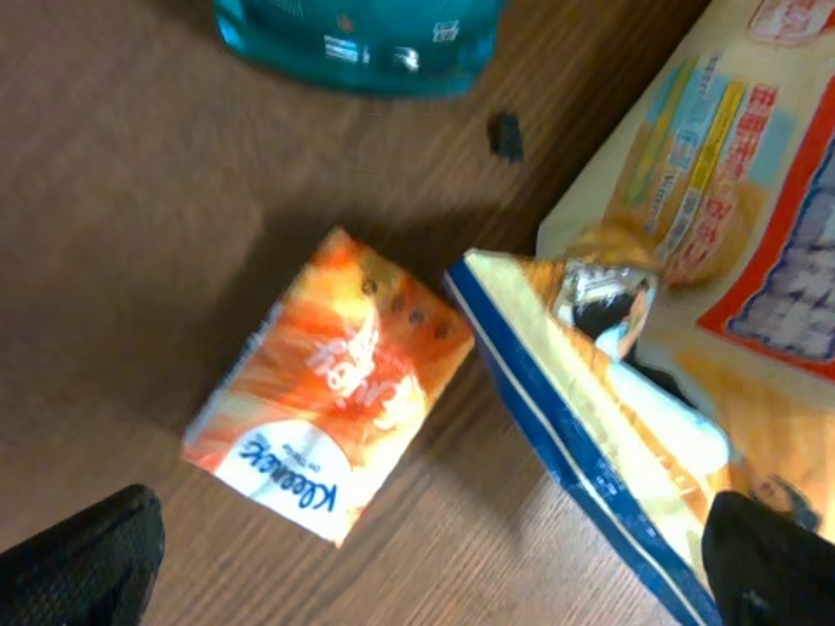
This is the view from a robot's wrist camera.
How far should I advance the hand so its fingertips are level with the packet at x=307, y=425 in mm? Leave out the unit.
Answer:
46
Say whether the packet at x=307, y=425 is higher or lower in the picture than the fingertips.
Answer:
higher
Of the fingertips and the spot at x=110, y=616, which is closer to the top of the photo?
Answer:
the fingertips
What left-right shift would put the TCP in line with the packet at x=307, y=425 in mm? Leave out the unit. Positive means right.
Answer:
-32
